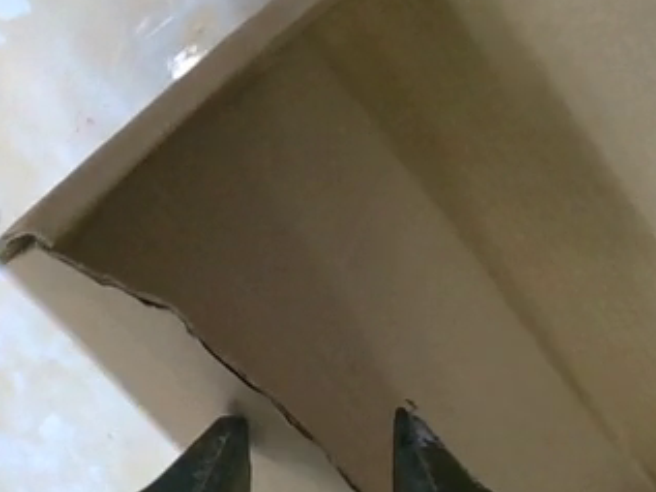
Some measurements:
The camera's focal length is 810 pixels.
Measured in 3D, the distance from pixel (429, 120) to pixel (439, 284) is 0.038 metres.
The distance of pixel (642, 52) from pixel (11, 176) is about 0.171 metres.
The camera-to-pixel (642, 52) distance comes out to 0.175 metres.
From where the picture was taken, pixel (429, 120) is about 0.190 metres away.
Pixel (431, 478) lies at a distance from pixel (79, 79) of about 0.155 metres.
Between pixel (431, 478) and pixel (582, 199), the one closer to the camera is pixel (431, 478).
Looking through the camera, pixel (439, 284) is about 0.196 metres away.
